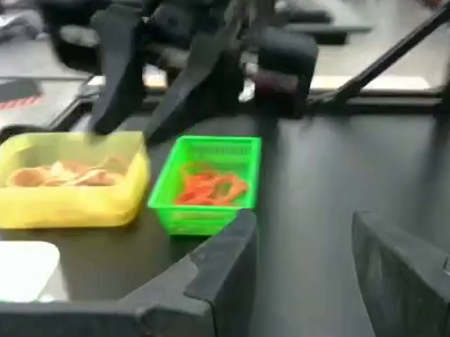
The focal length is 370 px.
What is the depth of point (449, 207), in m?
0.489
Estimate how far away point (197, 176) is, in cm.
50.7
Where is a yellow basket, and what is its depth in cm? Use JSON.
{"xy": [60, 207], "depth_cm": 42.5}
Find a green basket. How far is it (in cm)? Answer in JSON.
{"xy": [230, 152], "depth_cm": 52.7}
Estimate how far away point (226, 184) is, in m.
0.507
